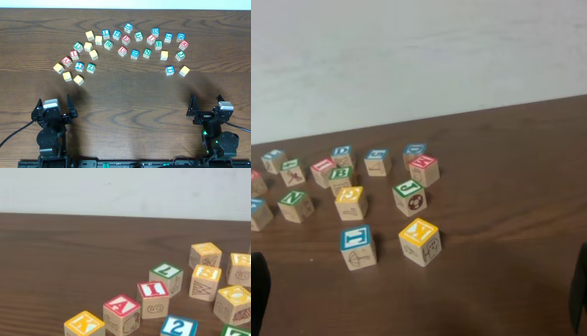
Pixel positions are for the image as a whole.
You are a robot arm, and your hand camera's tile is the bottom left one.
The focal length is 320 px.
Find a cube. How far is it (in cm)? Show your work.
Pixel: (122, 315)
Edge pixels: (103, 316), (140, 316)
Size in the image = 140 - 103 = 37 px
Physical size ≈ 3.9 cm
Distance = focal length · physical size / size in the image = 320 · 3.9 / 37 = 33.7 cm
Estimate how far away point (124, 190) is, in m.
0.575
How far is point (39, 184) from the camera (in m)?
0.606
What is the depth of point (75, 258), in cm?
48.4
